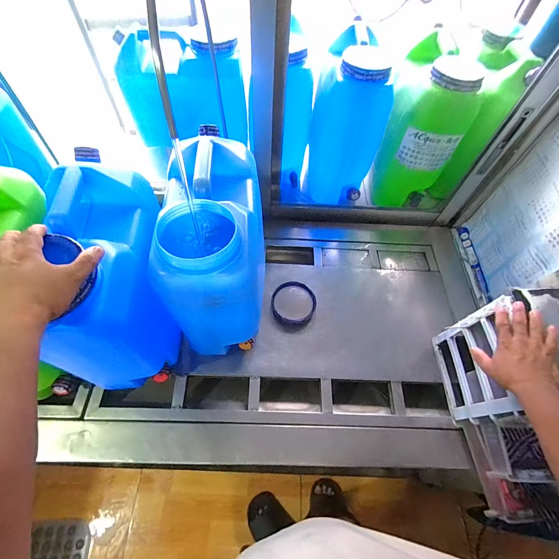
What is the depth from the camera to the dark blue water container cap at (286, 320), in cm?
81.8
